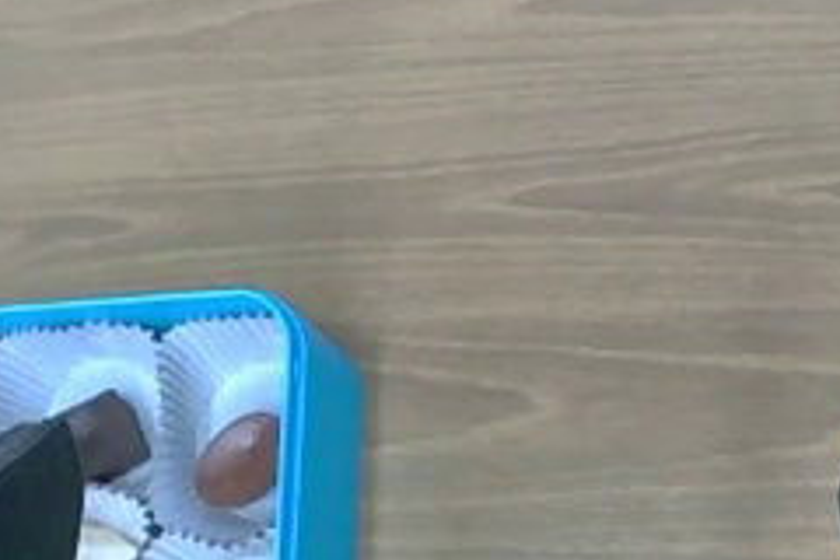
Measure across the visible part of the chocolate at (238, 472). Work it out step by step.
True size ~ 2.9 cm
Edges: (238, 418), (238, 505)
Apparent size = 505 - 418 = 87 px
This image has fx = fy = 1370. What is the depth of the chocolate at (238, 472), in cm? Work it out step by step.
Distance from the camera = focal length * true size / apparent size = 1370 * 2.9 / 87 = 45.7 cm
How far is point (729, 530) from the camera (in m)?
0.423
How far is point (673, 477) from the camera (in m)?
0.431
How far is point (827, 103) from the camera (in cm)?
44.5
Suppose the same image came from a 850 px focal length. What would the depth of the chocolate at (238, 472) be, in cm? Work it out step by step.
Distance from the camera = focal length * true size / apparent size = 850 * 2.9 / 87 = 28.3 cm
